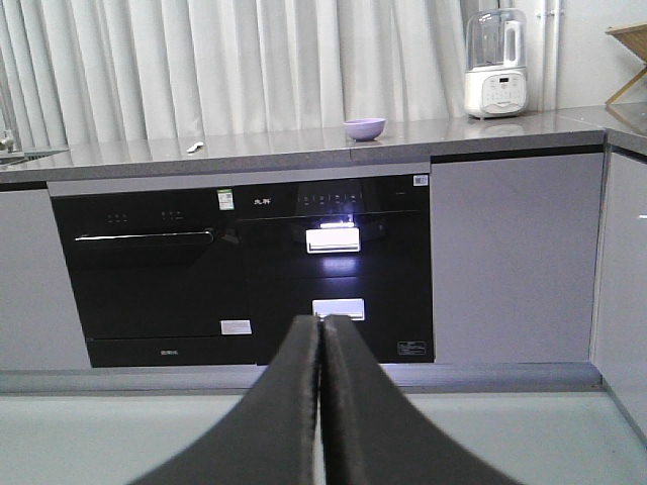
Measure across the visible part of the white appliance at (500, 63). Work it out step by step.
Real size ≈ 21.5 cm
Edge pixels: (467, 63), (525, 63)
Size in the image = 525 - 467 = 58 px
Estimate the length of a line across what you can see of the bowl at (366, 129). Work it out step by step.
Real size ≈ 10.9 cm
Edge pixels: (346, 129), (382, 129)
Size in the image = 382 - 346 = 36 px
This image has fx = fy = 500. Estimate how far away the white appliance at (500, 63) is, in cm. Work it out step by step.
Distance from the camera = focal length · real size / size in the image = 500 · 21.5 / 58 = 185.3 cm
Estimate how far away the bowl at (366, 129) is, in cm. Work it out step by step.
Distance from the camera = focal length · real size / size in the image = 500 · 10.9 / 36 = 151.4 cm
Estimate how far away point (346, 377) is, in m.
0.091
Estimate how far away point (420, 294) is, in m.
1.550
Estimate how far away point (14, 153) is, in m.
2.096
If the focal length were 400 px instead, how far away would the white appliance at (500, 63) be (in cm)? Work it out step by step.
Distance from the camera = focal length · real size / size in the image = 400 · 21.5 / 58 = 148.3 cm
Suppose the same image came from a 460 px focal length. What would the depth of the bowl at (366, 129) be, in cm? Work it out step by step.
Distance from the camera = focal length · real size / size in the image = 460 · 10.9 / 36 = 139.3 cm
